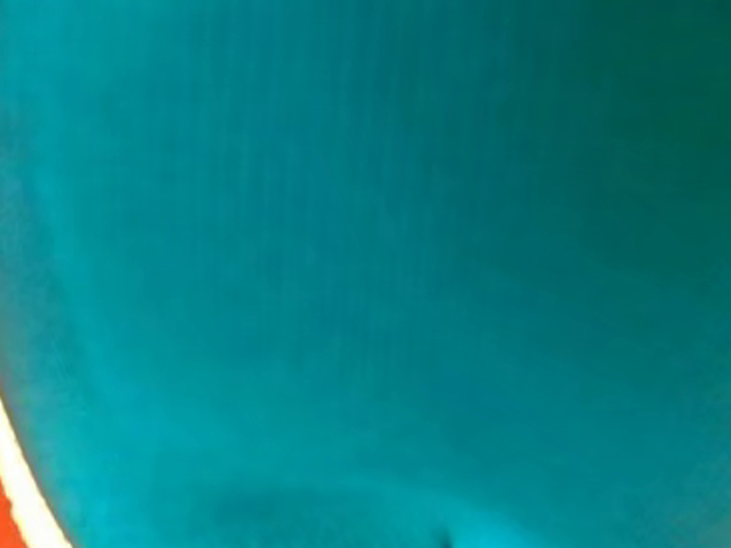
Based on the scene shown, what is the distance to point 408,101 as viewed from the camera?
0.063 meters

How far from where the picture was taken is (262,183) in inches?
2.42

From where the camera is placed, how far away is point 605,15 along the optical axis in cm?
6.3

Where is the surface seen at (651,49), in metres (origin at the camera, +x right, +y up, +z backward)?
(0.022, 0.017, -0.065)

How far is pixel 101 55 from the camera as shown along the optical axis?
0.056m

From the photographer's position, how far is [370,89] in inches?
2.45

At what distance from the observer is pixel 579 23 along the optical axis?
6.3cm

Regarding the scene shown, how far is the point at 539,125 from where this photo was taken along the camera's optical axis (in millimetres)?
65

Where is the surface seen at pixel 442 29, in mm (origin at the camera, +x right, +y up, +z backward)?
(6, 18, -62)

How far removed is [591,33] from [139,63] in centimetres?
3.4

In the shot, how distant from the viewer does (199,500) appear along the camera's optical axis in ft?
0.192

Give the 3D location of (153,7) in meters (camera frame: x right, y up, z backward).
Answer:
(-0.015, 0.019, -0.056)

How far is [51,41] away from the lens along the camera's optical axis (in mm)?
56
